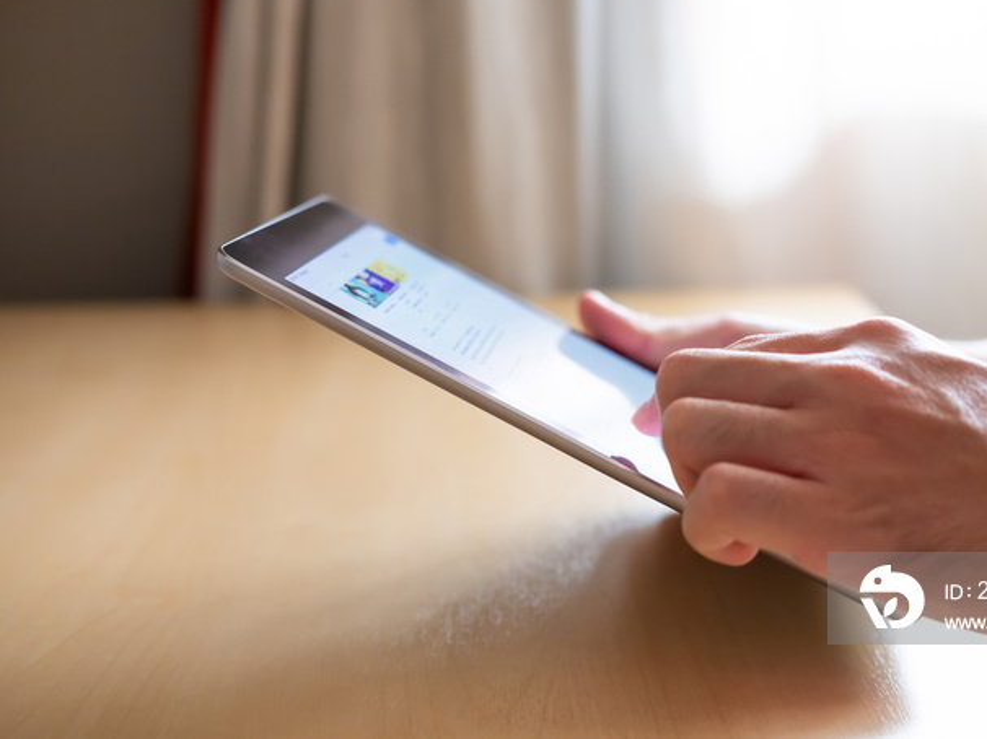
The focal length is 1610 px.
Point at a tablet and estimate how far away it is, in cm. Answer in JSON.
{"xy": [456, 334], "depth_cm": 43.7}
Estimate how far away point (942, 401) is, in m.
0.35
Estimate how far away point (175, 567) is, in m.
0.42
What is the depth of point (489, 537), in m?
0.44
